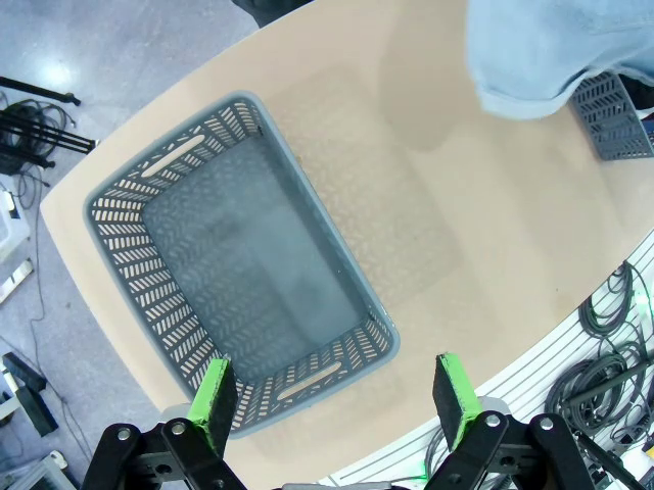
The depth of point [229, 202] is 45.5 cm.
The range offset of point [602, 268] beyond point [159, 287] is 6.8 cm.
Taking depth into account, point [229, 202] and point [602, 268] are 57.9 cm apart.
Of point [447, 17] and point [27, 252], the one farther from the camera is point [27, 252].
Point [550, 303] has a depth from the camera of 48.1 cm.
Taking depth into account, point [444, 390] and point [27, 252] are 187.6 cm apart.
